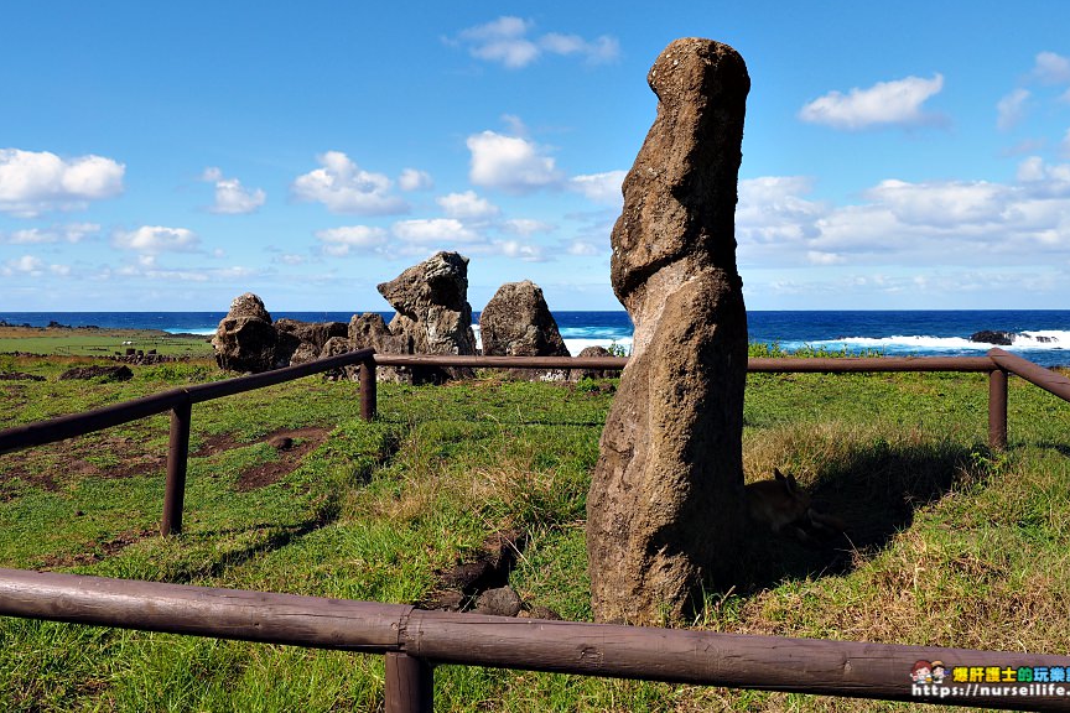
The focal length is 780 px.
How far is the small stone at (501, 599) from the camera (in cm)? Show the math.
Edges: (475, 602), (522, 604)
Real size ≈ 26.6 cm
Apparent size = √((522 − 475)² + (604 − 602)²) = 47 px
Distance from the camera = focal length × real size / apparent size = 780 × 26.6 / 47 = 441.4 cm
